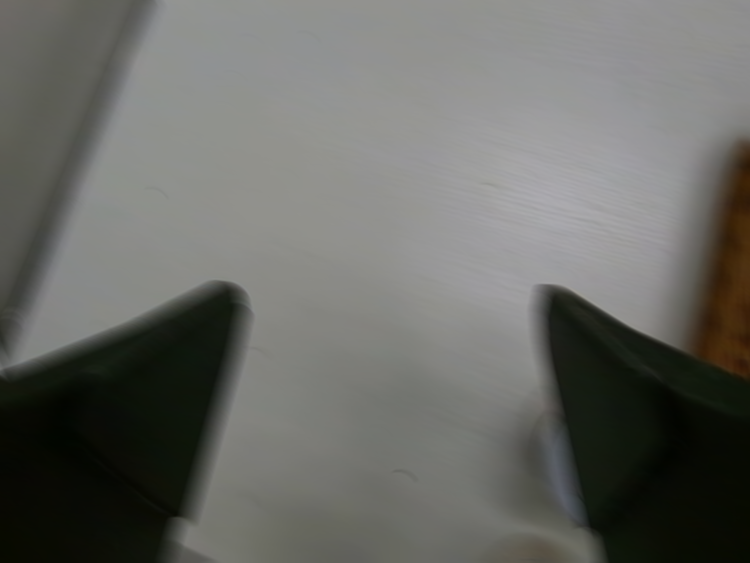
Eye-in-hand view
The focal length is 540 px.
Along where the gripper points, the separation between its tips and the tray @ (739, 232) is 10.7 cm.
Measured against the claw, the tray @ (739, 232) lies right.
